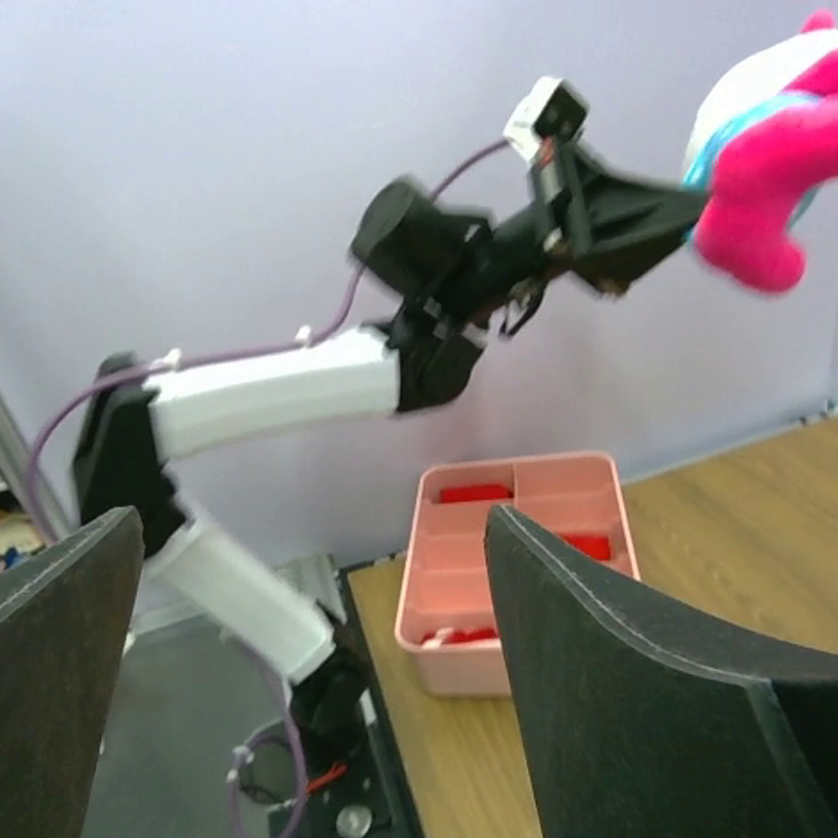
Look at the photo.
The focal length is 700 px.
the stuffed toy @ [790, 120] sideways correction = Right by 0.233 m
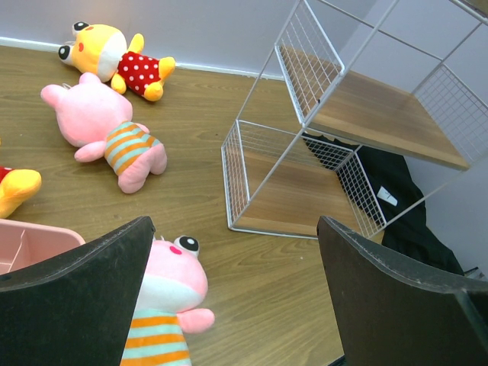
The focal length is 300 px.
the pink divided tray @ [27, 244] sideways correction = Left by 0.232 m
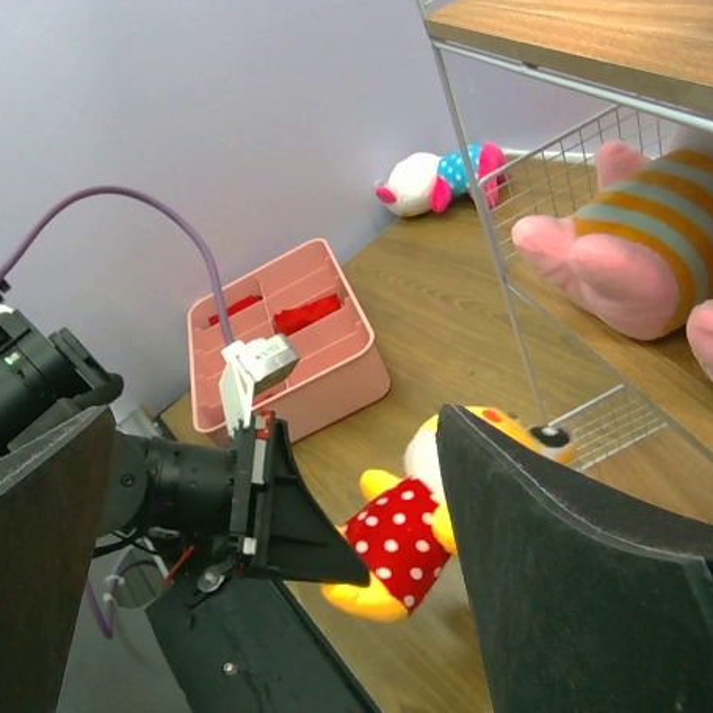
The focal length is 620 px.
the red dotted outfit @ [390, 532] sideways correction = Right by 0.070 m
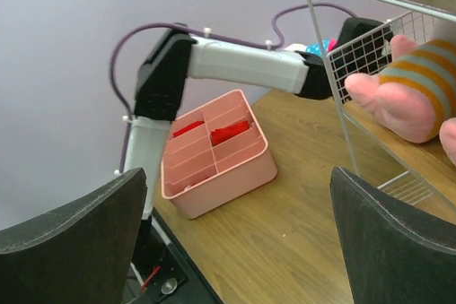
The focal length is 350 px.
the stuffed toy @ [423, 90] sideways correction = Right by 0.146 m
